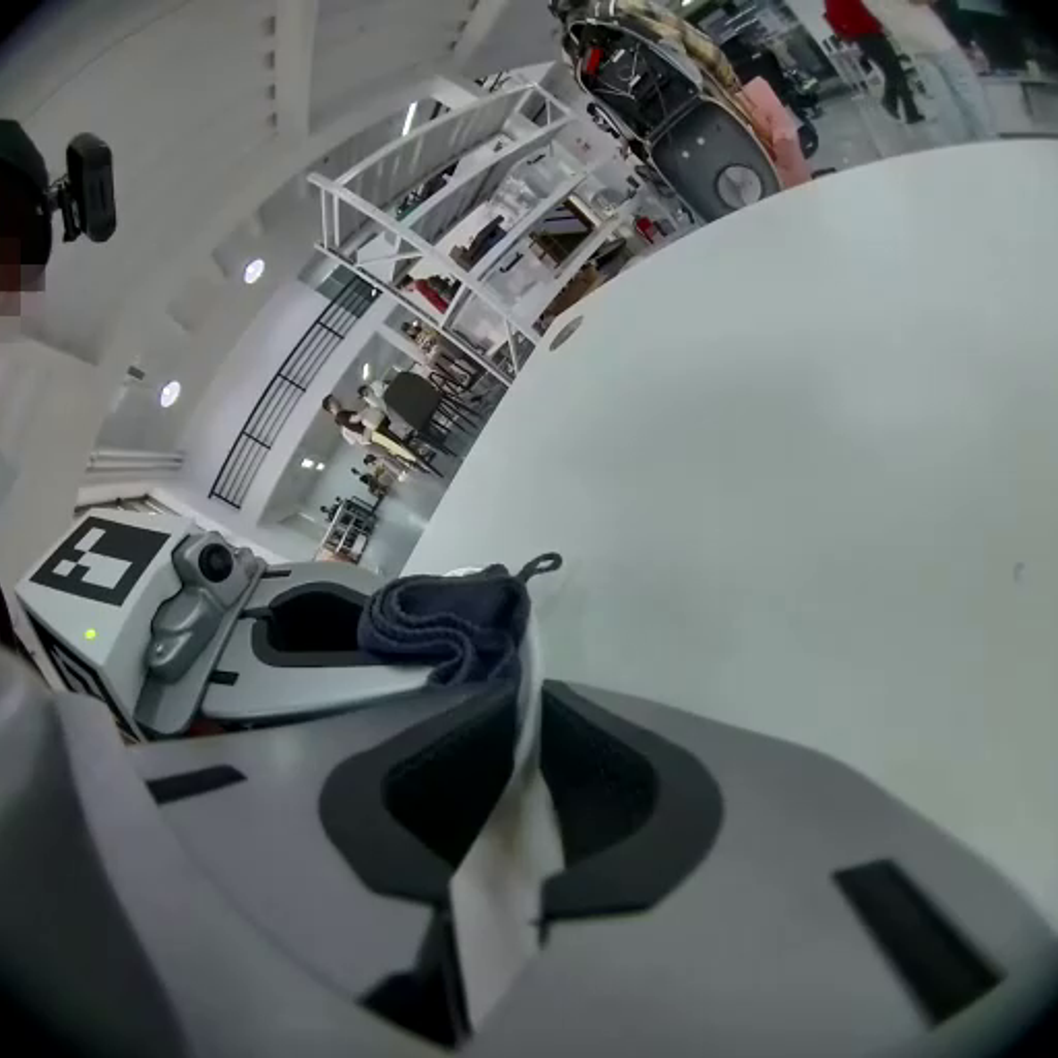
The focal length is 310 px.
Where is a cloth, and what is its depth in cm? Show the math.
Location: (463, 627)
Opposite edges: (361, 644), (528, 615)
Size in pixels = √((528 − 361)² + (644 − 615)²) = 169 px
Actual size ≈ 6.9 cm
Distance from the camera = focal length × actual size / size in pixels = 310 × 6.9 / 169 = 12.7 cm
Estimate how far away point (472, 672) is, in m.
0.11
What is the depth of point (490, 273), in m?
1.43
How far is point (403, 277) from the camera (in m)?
1.71
